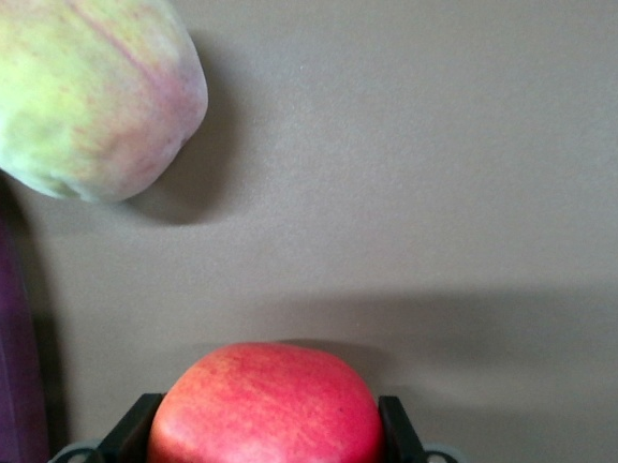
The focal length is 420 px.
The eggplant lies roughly 10.9 centimetres from the fingertips.
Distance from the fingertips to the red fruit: 5.0 centimetres.
